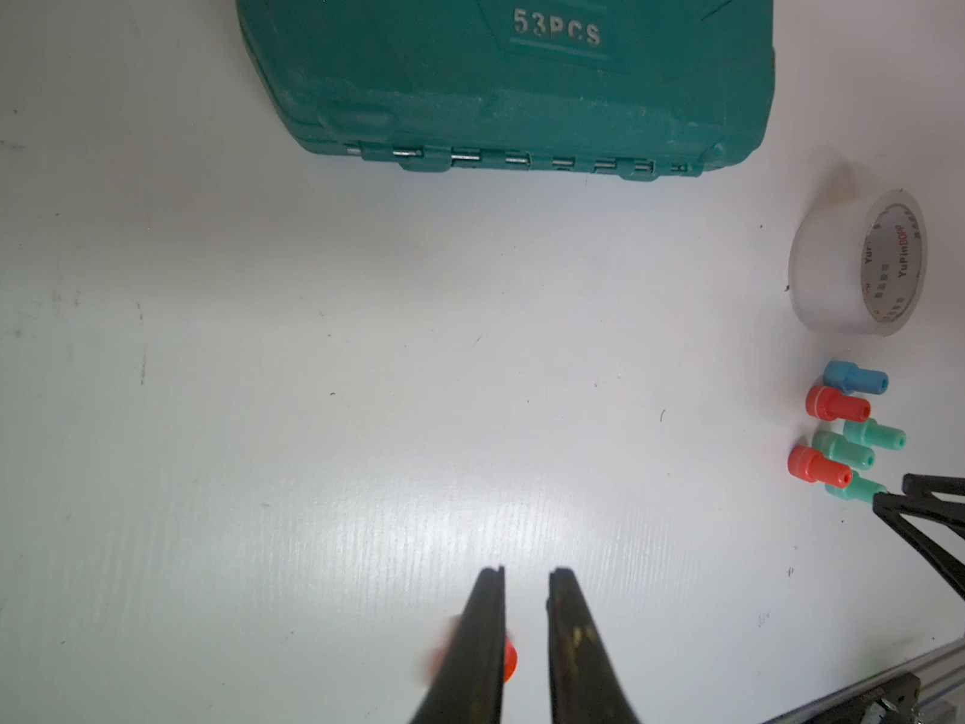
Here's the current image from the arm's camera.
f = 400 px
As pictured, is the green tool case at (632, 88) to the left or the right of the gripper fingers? Right
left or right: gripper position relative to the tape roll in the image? Left
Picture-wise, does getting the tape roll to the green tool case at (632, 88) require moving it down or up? Up
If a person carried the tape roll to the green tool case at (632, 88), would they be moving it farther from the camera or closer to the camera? Closer
